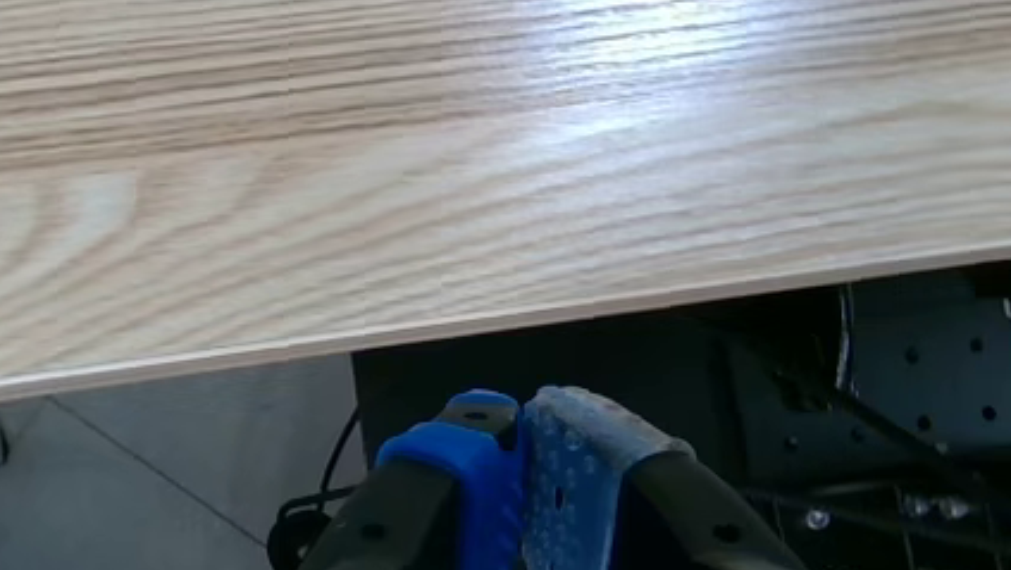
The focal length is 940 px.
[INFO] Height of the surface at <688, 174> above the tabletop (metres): 0.000
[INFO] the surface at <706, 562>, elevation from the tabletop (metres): 0.078
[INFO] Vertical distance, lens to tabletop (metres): 0.161
